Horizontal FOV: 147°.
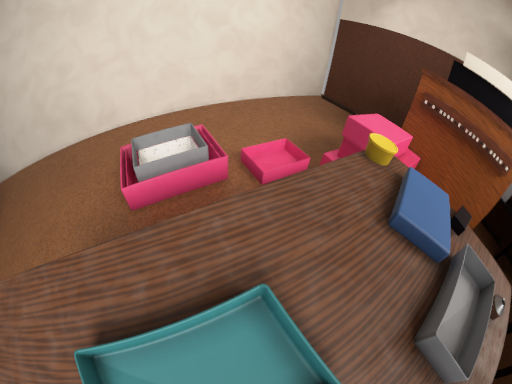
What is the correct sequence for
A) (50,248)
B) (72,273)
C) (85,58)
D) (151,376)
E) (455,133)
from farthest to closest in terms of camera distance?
(85,58) > (455,133) > (50,248) > (72,273) > (151,376)

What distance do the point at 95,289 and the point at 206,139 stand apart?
1.523 metres

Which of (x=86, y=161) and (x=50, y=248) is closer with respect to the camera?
(x=50, y=248)

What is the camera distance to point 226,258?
1.031 ft

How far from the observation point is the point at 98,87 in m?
1.650

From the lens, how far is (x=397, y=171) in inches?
22.15

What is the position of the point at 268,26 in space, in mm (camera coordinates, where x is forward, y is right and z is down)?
(2223, 184, -2437)

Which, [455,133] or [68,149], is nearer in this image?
[455,133]

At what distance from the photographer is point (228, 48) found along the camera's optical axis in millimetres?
2234

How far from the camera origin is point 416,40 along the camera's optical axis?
5.124 feet

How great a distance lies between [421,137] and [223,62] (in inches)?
102.21

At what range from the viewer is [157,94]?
7.176 feet

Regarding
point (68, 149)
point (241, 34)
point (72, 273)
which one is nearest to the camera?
point (72, 273)

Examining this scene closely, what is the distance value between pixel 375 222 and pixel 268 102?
2.971m

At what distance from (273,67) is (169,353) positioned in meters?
3.446

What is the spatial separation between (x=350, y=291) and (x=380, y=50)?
138.81 inches

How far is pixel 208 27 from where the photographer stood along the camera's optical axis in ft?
6.195

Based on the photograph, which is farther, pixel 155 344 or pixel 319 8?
pixel 319 8

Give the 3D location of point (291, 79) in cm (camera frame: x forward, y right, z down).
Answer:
(311.3, 63.0, -199.6)

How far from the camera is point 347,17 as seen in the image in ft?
7.441

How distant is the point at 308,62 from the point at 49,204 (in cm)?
423.1

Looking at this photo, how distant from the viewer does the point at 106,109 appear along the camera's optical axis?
1893 mm

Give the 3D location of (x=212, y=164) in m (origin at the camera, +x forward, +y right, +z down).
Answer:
(1.400, -0.313, -0.198)
